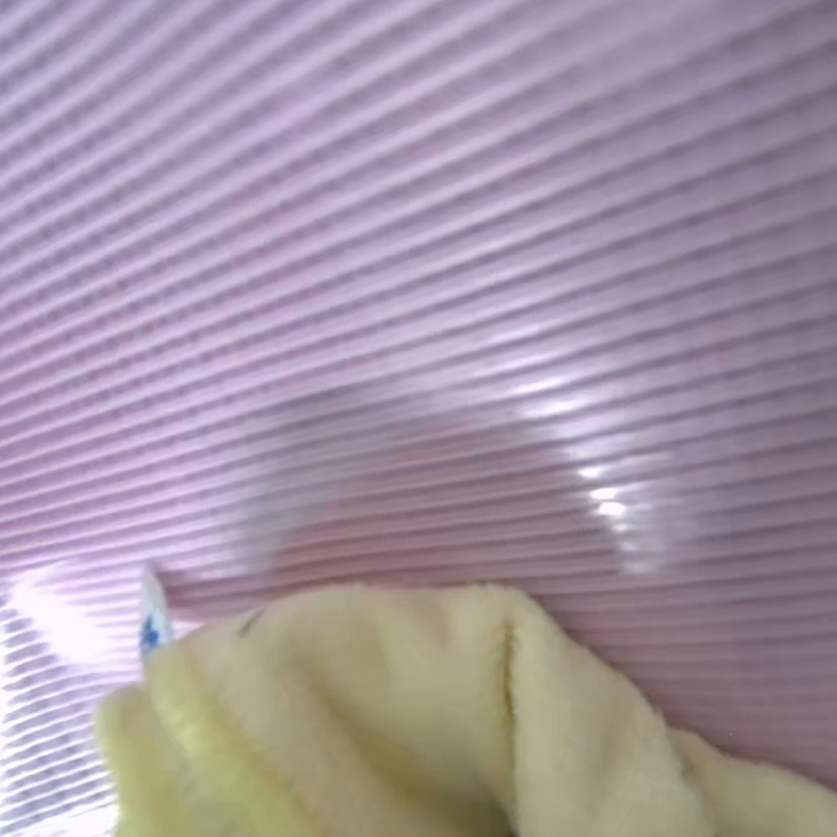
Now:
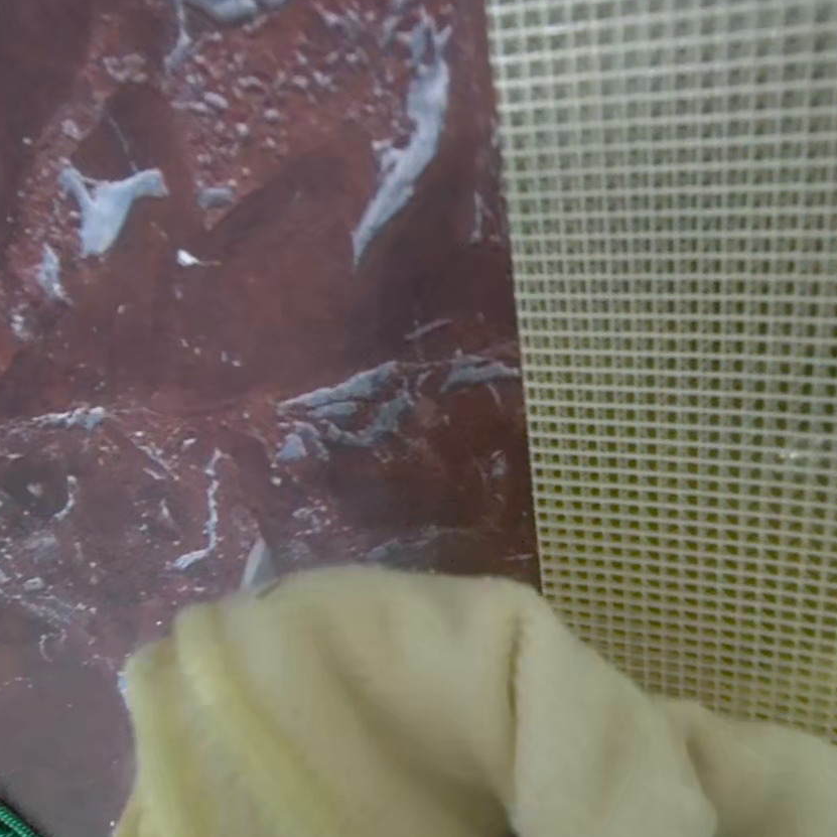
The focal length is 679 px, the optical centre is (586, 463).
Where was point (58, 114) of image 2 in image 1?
out of view
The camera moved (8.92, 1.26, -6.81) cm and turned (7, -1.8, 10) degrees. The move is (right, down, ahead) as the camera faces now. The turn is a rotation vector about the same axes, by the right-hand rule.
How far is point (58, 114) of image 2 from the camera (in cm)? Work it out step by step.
Match in image 1: out of view, so can't triangulate
Depth by eye ≈ 11.8 cm
